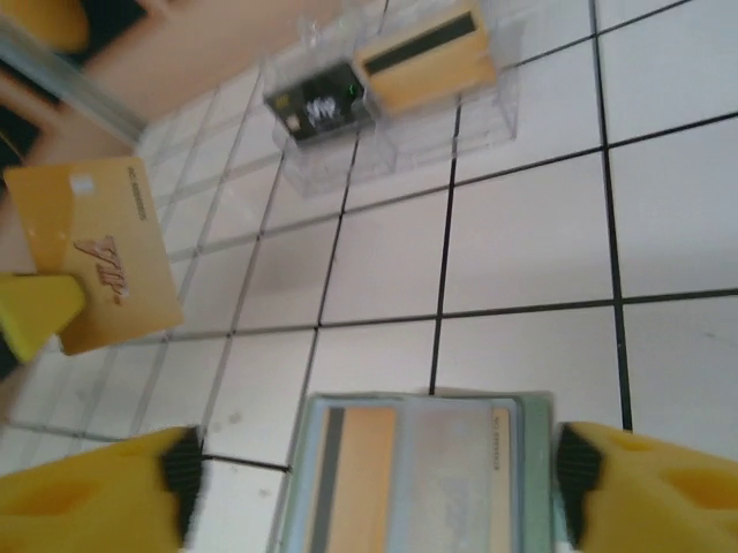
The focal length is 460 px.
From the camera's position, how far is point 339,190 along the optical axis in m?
0.40

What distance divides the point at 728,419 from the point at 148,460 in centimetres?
21.4

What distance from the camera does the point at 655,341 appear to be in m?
0.21

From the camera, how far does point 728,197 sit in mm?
219

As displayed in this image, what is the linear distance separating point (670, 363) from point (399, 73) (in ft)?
0.82

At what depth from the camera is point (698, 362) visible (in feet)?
0.65

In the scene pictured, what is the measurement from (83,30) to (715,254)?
2.710 feet

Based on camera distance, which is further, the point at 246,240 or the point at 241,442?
the point at 246,240

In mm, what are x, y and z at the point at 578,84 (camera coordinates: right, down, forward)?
(139, -131, 300)

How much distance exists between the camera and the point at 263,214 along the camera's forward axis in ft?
1.48

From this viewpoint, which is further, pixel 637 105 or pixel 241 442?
pixel 241 442

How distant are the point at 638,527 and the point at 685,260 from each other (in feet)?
0.65

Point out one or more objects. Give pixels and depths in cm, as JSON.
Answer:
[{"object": "tan card", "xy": [98, 260], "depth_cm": 20.9}]

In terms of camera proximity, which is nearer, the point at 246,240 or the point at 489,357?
the point at 489,357

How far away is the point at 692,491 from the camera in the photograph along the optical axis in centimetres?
7.0

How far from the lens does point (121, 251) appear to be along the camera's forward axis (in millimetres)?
213

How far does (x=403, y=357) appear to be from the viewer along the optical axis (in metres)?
0.28

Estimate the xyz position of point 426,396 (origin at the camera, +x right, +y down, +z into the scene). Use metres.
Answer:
(0.032, 0.065, 0.258)
